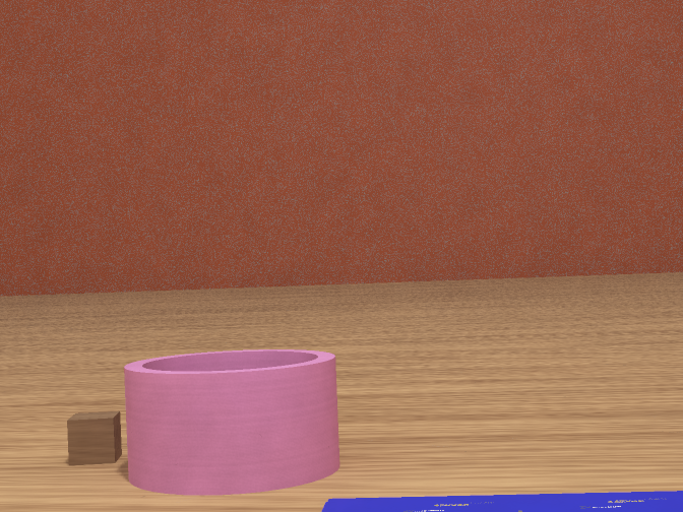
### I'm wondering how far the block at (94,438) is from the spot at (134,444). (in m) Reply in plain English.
Roughly 0.06 m.

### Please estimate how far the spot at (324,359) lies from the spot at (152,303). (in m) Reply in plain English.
I get 1.66 m.

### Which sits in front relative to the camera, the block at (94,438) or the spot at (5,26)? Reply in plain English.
Going with the block at (94,438).

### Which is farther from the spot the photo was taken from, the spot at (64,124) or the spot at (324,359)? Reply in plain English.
That's the spot at (64,124).

